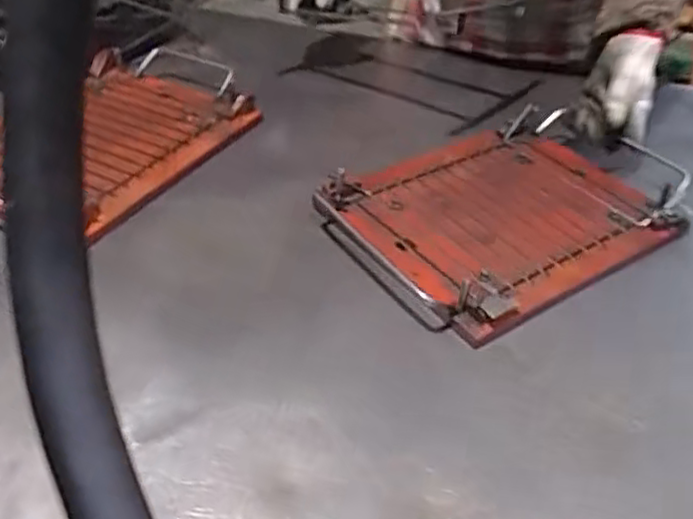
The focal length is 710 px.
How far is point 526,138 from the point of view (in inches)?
31.66

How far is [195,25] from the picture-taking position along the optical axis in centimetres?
101.5

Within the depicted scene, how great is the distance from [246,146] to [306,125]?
0.561 ft

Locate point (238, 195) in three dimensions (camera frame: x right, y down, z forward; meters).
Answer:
(-0.109, -0.064, 0.717)

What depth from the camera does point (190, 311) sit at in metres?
0.621

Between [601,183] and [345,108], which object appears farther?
[345,108]

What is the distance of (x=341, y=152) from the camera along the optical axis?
36.82 inches

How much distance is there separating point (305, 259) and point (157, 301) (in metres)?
0.140

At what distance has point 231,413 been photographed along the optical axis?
52.5cm

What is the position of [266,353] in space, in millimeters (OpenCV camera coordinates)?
(-66, 77, 585)

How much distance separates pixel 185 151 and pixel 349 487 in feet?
1.390

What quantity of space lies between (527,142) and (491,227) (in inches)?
6.67

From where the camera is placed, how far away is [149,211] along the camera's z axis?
72.6 centimetres

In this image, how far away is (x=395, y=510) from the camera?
1.542 feet

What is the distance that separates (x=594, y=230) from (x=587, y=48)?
345 millimetres

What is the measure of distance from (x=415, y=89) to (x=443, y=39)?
12.0 centimetres

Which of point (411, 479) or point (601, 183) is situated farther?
point (601, 183)

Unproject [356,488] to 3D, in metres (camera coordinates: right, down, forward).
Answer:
(0.007, 0.156, 0.482)

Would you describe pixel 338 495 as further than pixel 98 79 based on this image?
No

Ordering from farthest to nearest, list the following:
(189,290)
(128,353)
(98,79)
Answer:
(98,79) > (189,290) > (128,353)

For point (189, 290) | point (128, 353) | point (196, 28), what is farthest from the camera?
point (196, 28)

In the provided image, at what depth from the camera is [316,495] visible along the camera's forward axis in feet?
1.574

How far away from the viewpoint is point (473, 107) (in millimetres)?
932
